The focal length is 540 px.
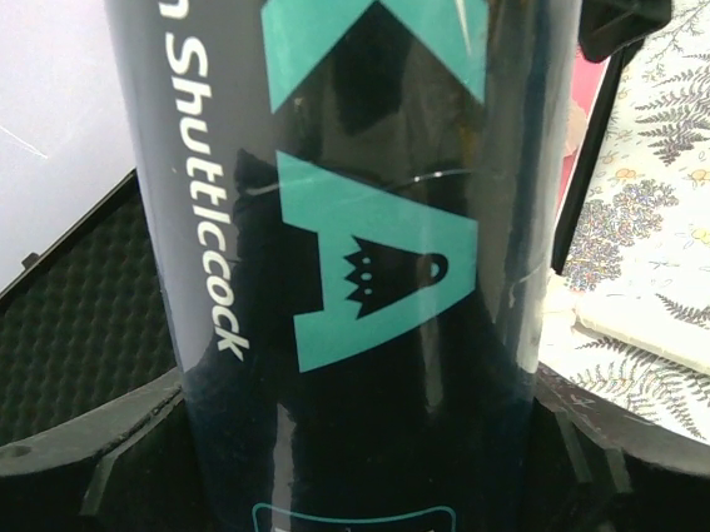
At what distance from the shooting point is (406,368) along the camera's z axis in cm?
7.0

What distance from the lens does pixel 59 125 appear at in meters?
0.627

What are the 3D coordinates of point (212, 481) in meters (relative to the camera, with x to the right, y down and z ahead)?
(-0.024, 0.037, 0.092)

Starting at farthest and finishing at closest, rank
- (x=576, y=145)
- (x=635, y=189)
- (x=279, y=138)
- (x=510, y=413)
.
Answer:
1. (x=576, y=145)
2. (x=635, y=189)
3. (x=510, y=413)
4. (x=279, y=138)

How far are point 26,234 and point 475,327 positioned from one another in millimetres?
724

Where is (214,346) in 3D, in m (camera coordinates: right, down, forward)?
(-0.019, 0.011, 0.075)

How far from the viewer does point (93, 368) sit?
0.563 meters

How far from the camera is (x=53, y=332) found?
575 millimetres

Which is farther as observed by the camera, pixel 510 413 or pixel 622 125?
pixel 622 125

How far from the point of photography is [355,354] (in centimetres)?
6.9

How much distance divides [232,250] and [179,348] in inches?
1.05

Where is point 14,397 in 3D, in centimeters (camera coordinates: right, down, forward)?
(-35.6, 13.8, 57.1)

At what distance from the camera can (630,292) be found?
38.6 cm

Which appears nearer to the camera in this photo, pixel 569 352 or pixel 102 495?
pixel 102 495

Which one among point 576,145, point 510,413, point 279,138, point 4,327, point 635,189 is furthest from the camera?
point 4,327

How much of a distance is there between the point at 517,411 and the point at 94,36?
0.660 m

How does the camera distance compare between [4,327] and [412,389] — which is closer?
[412,389]

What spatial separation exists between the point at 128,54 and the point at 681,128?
0.503 metres

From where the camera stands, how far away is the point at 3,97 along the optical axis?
0.593 meters

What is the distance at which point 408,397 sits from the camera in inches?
2.83

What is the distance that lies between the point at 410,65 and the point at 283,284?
29mm

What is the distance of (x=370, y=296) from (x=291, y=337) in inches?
0.47

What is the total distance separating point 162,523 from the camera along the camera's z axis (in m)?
0.086
